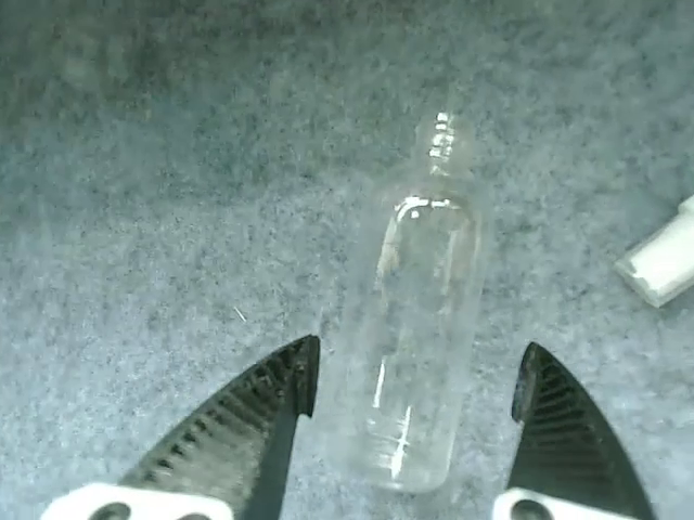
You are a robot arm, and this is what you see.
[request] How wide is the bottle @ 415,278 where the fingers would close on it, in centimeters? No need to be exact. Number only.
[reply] 5
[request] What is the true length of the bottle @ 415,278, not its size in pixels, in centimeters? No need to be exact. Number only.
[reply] 14
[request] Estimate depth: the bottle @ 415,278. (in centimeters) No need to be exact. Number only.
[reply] 18
